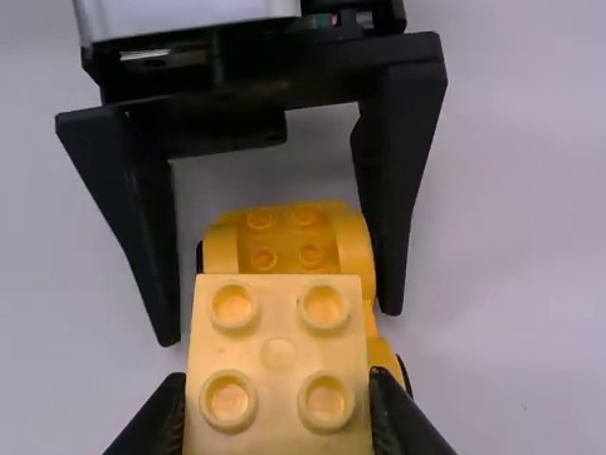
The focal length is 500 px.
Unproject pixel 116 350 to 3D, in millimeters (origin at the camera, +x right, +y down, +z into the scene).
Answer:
(-67, 44, 175)

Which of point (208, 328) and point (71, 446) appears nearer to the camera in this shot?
point (208, 328)

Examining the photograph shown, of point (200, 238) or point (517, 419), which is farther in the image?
point (200, 238)

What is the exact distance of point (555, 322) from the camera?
18.1cm

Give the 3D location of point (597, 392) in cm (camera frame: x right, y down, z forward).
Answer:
(9.7, 5.5, 16.8)

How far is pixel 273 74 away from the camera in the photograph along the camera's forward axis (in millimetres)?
141

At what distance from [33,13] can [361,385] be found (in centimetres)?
29.5

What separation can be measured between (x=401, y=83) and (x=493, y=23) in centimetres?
15.8

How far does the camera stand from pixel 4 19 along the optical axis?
272 mm

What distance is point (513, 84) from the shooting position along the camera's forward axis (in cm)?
24.1

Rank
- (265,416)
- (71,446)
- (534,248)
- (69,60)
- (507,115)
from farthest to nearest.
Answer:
(69,60) → (507,115) → (534,248) → (71,446) → (265,416)

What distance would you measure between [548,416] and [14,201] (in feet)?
0.73

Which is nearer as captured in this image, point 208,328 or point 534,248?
point 208,328

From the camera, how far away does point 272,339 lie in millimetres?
88

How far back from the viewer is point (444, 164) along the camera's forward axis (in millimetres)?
217

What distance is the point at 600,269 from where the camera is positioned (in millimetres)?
191

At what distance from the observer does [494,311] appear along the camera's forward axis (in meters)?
0.18

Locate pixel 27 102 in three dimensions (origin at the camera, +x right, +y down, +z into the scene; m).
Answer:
(-0.139, -0.063, 0.238)

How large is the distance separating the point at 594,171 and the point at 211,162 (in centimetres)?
16.4

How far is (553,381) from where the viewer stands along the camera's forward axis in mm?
170

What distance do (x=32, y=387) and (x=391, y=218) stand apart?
5.37 inches

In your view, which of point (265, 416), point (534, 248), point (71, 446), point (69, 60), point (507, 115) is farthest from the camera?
point (69, 60)

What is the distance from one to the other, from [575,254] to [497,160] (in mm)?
50
